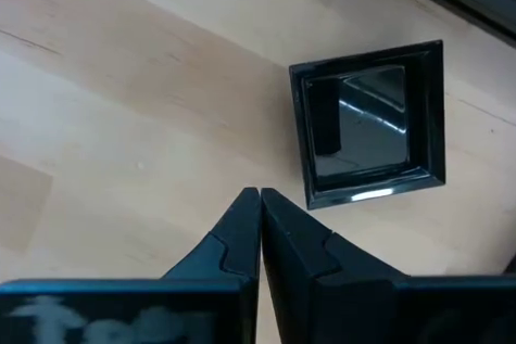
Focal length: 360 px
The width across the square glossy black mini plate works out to 62 millimetres.
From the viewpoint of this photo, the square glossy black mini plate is 157 millimetres away.
